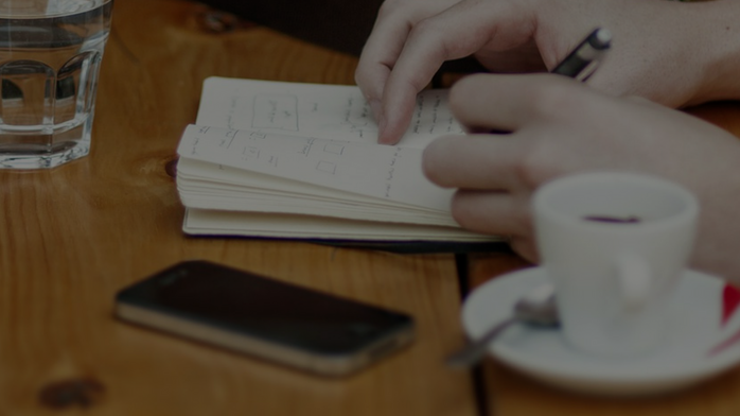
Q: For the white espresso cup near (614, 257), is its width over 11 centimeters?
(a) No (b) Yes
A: (a)
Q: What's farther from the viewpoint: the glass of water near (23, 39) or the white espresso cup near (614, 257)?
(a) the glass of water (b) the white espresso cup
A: (a)
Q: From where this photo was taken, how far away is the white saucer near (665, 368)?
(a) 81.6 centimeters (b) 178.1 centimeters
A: (a)
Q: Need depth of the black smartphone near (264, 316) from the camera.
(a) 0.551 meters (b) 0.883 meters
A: (b)
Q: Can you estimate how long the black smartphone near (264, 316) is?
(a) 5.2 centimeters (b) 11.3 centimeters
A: (b)
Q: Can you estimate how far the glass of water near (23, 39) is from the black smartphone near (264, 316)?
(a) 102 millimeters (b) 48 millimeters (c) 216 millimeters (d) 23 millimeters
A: (c)
